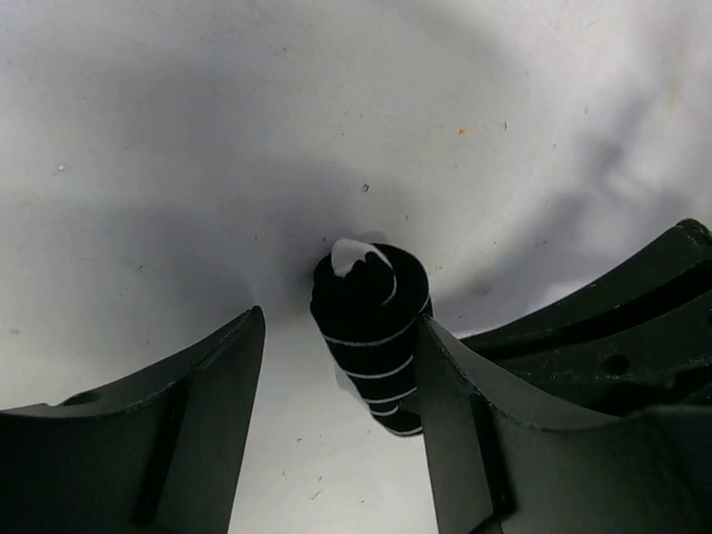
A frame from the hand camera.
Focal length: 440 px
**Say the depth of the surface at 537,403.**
Roughly 7.4 cm from the viewpoint.

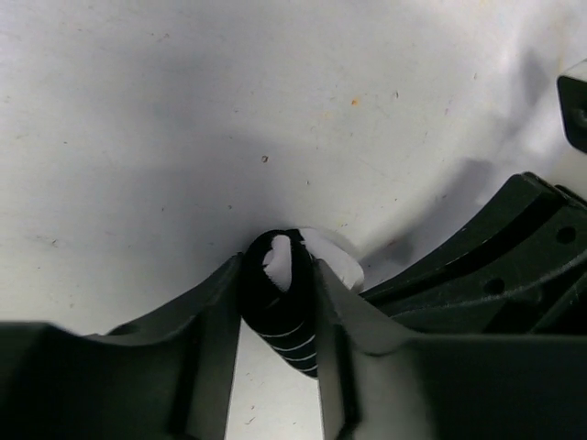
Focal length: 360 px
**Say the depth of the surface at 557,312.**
Roughly 14.4 cm from the viewpoint.

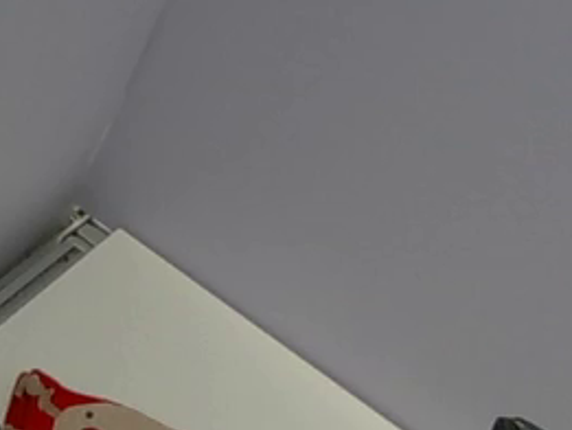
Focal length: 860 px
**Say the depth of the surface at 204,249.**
Roughly 84.2 cm from the viewpoint.

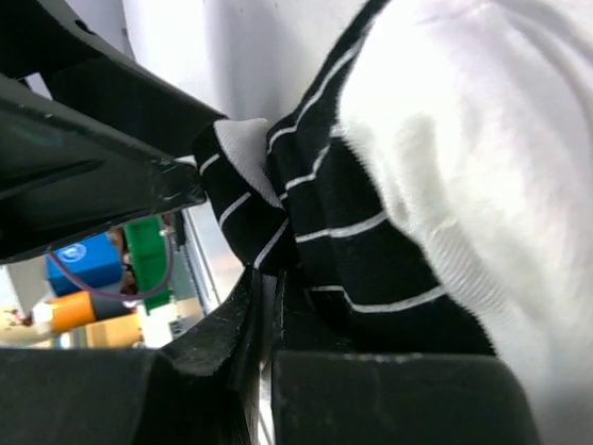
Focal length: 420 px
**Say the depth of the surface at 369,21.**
Roughly 6.9 cm from the viewpoint.

